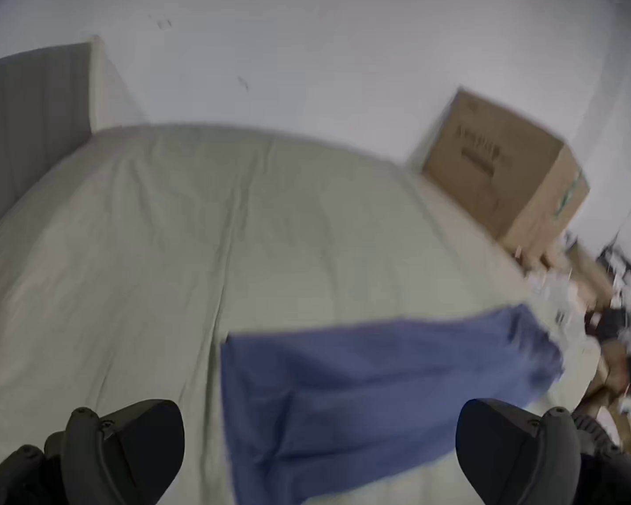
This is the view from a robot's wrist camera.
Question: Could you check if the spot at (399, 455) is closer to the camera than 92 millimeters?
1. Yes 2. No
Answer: 2

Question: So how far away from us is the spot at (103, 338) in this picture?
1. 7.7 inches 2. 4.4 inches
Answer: 1

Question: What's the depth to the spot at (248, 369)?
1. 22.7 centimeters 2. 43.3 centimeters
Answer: 1

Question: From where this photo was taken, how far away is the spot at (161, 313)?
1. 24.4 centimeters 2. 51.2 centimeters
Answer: 1

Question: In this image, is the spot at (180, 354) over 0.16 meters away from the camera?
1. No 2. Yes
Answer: 2

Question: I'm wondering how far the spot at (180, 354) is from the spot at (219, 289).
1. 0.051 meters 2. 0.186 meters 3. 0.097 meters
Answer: 3

